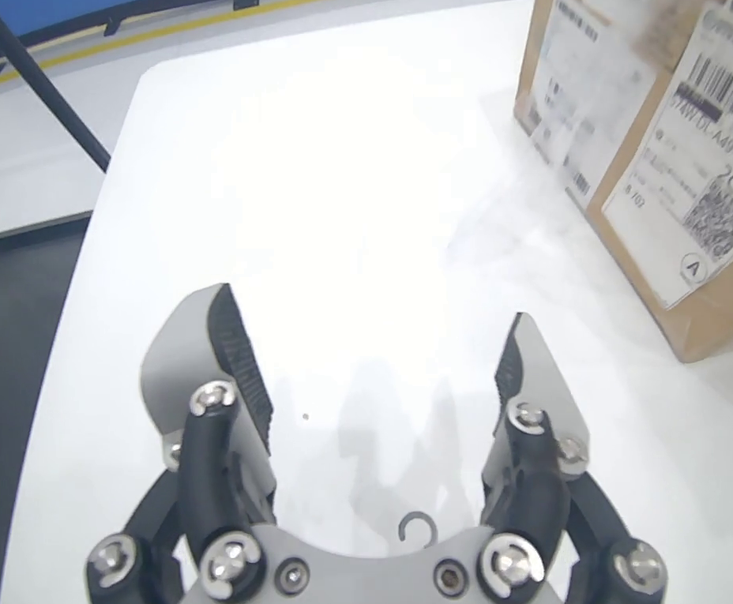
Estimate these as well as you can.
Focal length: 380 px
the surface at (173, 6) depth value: 191.7 cm
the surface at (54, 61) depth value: 187.8 cm
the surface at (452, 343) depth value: 22.1 cm
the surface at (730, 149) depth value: 14.1 cm
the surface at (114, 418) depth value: 22.1 cm
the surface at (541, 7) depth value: 24.2 cm
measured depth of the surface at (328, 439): 20.1 cm
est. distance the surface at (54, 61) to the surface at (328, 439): 266.2 cm
